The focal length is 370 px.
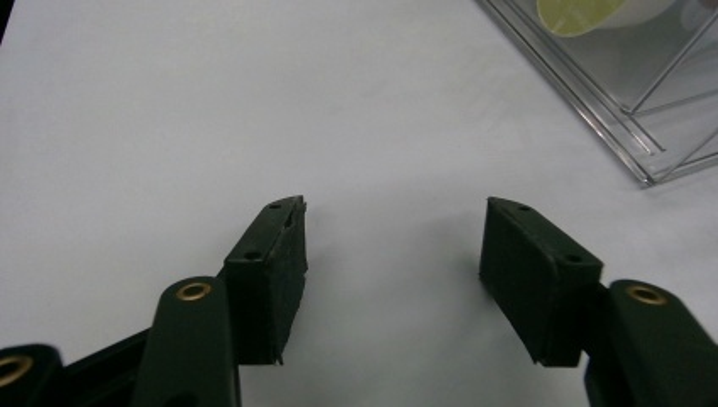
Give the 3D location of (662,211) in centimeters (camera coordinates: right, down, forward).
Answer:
(9.9, 0.2, 11.9)

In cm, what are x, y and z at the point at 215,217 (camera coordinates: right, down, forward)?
(-4.8, 0.5, 12.2)

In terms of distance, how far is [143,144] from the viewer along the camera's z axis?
13.9 cm

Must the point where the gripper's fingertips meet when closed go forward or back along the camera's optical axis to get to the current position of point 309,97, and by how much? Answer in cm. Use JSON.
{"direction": "forward", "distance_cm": 3.6}

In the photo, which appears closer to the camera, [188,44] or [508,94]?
[508,94]

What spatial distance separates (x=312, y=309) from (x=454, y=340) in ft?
0.13

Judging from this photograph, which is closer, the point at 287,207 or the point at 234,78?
the point at 287,207

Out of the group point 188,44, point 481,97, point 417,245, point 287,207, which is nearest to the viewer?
point 287,207

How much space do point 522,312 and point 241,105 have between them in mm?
125

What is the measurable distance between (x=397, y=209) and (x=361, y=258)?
2.1 cm

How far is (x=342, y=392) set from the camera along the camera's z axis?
0.10 m

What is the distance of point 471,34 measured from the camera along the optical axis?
16.7cm

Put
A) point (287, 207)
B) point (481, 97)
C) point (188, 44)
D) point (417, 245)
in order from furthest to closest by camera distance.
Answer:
point (188, 44) > point (481, 97) > point (417, 245) > point (287, 207)

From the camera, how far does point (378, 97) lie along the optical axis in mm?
148

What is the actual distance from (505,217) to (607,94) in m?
0.09

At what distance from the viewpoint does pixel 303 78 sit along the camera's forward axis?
0.15m

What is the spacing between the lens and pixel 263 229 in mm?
78

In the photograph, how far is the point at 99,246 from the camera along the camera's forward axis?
0.387 feet

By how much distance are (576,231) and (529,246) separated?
0.06 metres

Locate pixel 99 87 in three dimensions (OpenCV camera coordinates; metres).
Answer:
(-0.112, -0.050, 0.156)

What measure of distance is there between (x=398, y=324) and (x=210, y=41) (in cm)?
15.0

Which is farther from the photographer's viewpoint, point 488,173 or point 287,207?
point 488,173

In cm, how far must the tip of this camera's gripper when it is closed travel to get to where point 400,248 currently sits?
0.7

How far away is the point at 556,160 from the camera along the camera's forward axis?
0.428 feet

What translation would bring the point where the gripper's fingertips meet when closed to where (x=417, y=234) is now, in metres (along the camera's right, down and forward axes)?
(0.009, 0.002, 0.004)

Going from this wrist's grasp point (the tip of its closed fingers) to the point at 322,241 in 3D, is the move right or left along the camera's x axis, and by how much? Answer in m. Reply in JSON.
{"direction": "left", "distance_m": 0.021}

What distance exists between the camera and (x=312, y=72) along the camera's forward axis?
15.7 centimetres
